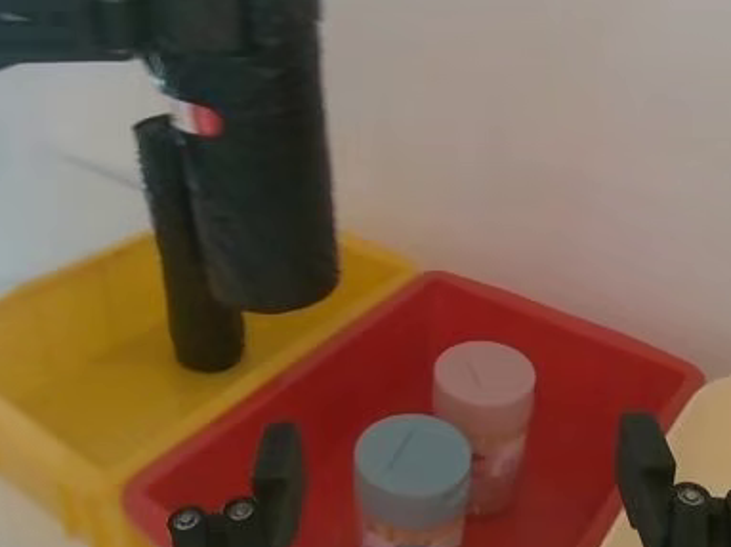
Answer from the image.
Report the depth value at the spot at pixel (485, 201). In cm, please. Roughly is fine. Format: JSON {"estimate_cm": 51}
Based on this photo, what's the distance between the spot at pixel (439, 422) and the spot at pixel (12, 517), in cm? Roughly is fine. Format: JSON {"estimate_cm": 23}
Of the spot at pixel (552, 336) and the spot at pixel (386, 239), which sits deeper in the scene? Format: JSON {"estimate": "spot at pixel (386, 239)"}
